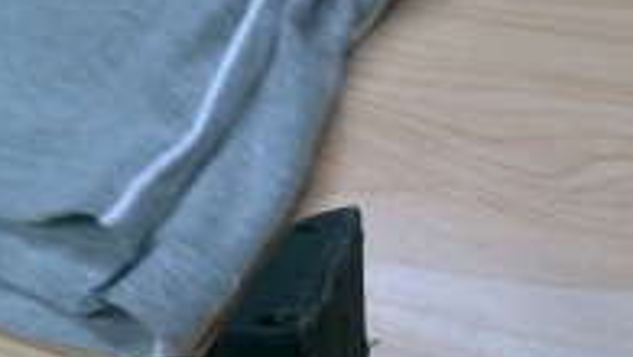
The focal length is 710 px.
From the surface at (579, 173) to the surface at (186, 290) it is 0.097 m.
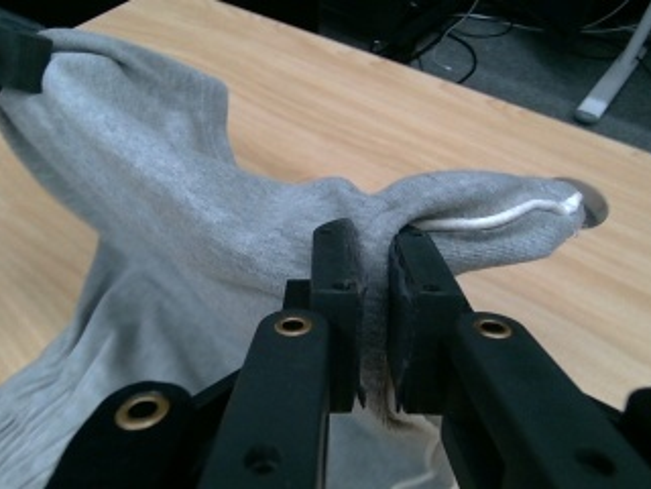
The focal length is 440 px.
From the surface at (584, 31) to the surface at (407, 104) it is 1.681 m.
